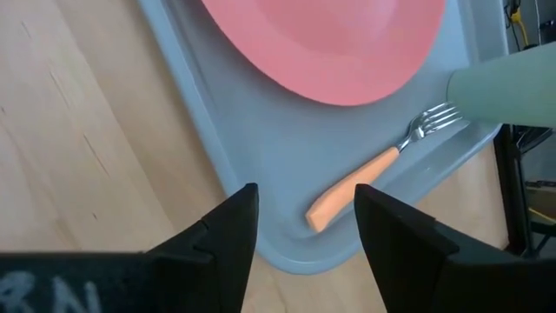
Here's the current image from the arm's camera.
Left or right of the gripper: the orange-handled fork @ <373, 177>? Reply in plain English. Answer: To reach the orange-handled fork @ <373, 177>, the hand has to go right.
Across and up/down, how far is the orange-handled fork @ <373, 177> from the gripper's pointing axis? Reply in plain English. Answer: In the gripper frame, pointing the fingers straight at the orange-handled fork @ <373, 177> calls for a shift of 7.3 cm right and 4.7 cm down.
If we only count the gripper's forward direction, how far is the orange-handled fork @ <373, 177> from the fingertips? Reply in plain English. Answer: Measured along the approach axis, the fingertips are short of the orange-handled fork @ <373, 177> by 12.6 cm.
